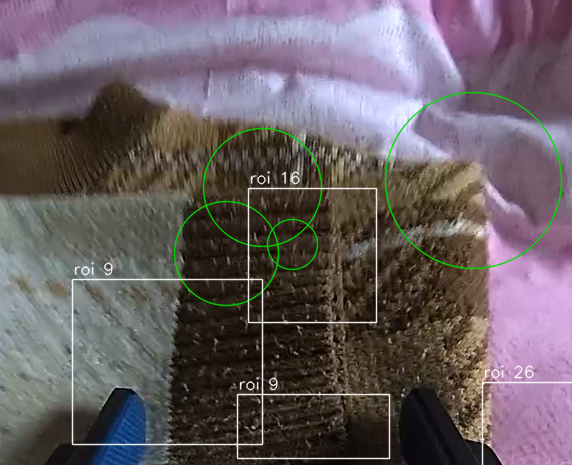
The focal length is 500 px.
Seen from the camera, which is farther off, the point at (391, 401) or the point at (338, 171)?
The point at (338, 171).
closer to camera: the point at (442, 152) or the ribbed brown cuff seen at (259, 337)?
The ribbed brown cuff seen at (259, 337).
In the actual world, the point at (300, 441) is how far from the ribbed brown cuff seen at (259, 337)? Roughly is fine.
Approximately 1 in.
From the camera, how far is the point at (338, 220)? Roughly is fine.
Approximately 6 in.
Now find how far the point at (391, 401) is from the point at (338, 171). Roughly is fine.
Approximately 3 in.
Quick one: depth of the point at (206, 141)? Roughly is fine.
Approximately 7 in.
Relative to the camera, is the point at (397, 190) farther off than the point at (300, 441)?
Yes.
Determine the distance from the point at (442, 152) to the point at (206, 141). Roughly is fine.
Approximately 4 in.
